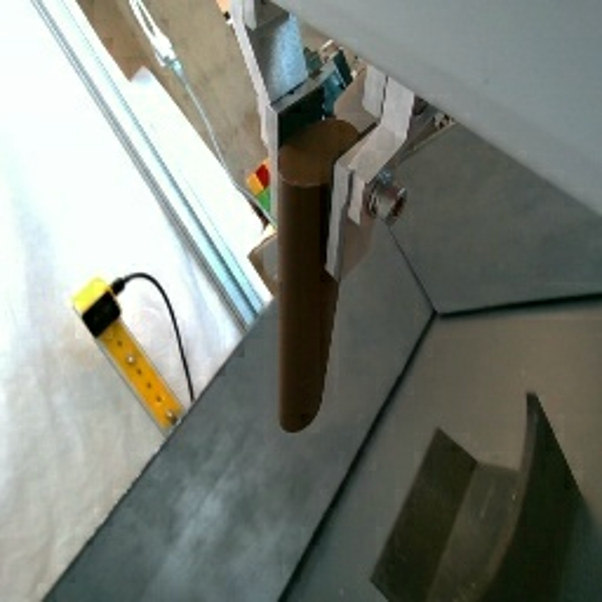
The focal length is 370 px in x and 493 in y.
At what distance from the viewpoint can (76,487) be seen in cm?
49.1

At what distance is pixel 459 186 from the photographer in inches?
20.05

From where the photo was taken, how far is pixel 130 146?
560 millimetres

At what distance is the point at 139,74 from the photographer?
568 millimetres

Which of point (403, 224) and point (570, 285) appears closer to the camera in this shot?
point (570, 285)

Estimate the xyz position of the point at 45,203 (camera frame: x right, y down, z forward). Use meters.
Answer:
(-0.344, -0.104, 0.506)

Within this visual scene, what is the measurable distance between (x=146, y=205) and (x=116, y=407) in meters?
0.236

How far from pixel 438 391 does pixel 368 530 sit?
148 mm

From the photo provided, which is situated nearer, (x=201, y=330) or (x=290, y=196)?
(x=290, y=196)

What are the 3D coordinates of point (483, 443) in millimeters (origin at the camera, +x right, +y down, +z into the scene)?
(179, 99, 346)

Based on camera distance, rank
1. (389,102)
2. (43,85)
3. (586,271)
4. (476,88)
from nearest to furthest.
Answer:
1. (476,88)
2. (389,102)
3. (586,271)
4. (43,85)

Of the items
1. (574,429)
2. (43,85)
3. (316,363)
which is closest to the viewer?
(316,363)

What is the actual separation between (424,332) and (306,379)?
15.34 inches

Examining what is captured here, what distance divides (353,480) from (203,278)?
1.095ft

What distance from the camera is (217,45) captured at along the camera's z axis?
3.128 m

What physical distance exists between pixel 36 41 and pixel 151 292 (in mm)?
313

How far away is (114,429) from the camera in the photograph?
1.776ft

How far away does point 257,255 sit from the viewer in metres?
0.640

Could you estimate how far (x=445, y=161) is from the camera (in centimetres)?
53.4

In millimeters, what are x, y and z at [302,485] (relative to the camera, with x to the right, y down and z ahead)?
(10, 161, 432)

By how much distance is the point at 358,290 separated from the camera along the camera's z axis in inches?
22.33

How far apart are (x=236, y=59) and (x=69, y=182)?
10.078 feet

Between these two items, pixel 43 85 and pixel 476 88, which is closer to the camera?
pixel 476 88
